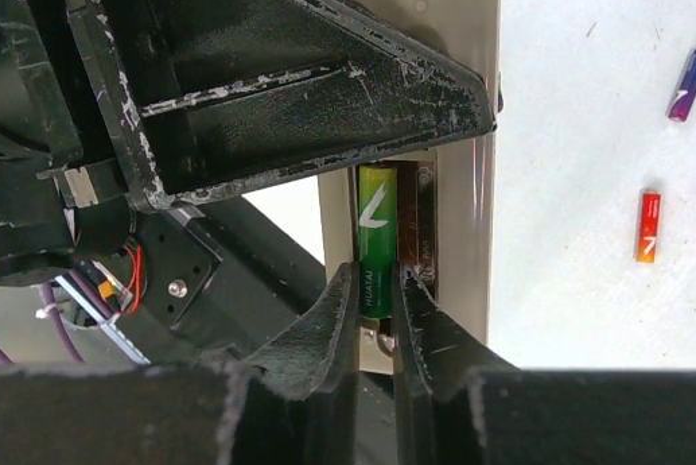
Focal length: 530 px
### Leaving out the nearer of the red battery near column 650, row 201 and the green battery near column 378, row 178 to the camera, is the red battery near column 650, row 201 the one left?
Yes.

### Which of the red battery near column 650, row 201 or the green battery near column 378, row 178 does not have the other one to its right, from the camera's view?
The red battery.

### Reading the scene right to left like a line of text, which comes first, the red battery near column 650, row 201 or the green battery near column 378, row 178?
The red battery.

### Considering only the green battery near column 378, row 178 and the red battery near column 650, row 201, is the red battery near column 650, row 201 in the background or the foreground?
The background.

